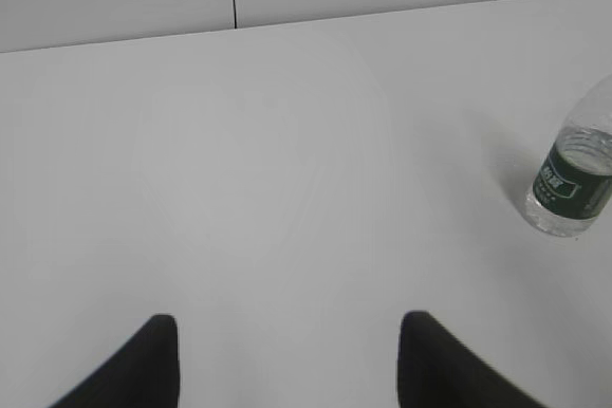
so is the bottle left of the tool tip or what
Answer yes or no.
no

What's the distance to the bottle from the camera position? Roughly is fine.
43 cm

